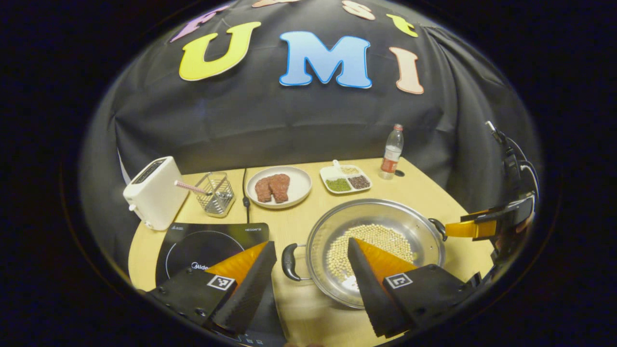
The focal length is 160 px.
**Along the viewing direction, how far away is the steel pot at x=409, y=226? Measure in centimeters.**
Maybe 28.5cm.

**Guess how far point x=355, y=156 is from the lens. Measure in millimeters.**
Looks like 654mm.

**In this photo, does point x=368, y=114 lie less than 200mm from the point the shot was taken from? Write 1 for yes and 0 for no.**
0

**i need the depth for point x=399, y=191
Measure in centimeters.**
The depth is 47.5cm.

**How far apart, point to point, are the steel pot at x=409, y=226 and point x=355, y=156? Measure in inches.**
That's roughly 17.2in.

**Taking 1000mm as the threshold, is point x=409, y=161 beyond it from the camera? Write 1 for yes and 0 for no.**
0

